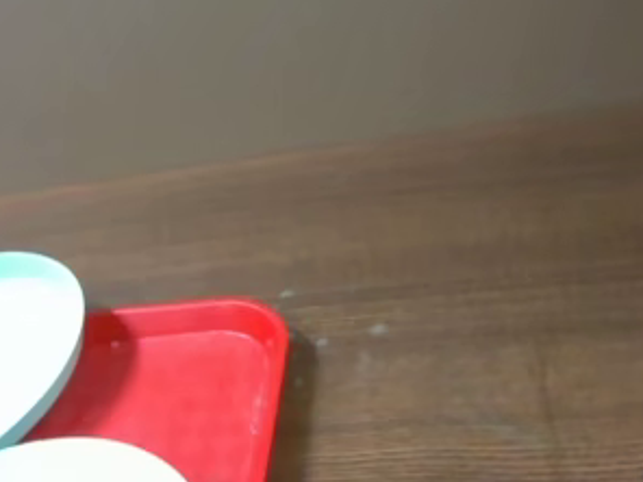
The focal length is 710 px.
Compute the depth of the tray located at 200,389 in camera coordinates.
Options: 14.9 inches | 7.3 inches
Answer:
14.9 inches
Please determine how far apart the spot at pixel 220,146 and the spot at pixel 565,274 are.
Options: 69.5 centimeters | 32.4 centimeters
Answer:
32.4 centimeters
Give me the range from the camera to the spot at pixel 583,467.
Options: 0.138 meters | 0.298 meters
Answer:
0.298 meters
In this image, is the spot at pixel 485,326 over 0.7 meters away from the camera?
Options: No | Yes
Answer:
No
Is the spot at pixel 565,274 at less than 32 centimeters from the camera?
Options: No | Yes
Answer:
No
